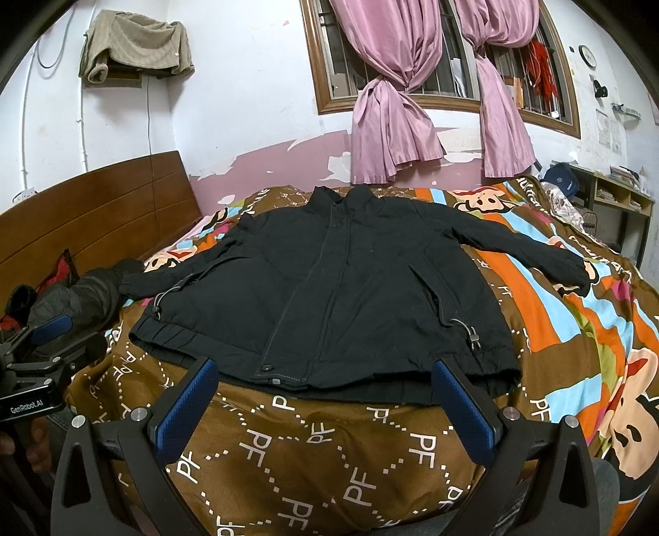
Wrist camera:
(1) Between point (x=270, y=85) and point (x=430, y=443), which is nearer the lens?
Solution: point (x=430, y=443)
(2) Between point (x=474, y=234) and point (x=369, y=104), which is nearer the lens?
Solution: point (x=474, y=234)
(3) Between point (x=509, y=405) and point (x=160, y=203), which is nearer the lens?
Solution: point (x=509, y=405)
